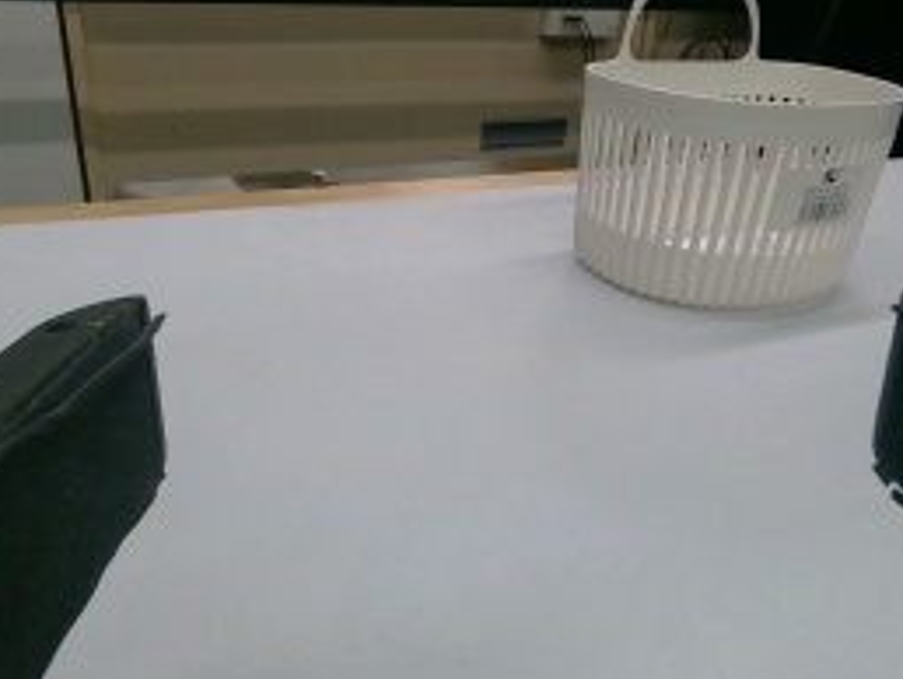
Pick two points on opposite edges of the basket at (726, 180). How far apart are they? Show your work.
Actual size ~ 14.3 cm
Opposite edges: (585, 92), (872, 193)
Apparent size = sqrt((872 - 585)**2 + (193 - 92)**2) = 304 px
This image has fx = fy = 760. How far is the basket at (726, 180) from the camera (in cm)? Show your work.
Depth = focal length * actual size / apparent size = 760 * 14.3 / 304 = 35.8 cm
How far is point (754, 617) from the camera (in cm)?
19.8
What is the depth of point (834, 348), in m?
0.338
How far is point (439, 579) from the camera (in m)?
0.206
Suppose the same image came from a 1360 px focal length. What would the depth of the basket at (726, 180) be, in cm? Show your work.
Depth = focal length * actual size / apparent size = 1360 * 14.3 / 304 = 64.0 cm
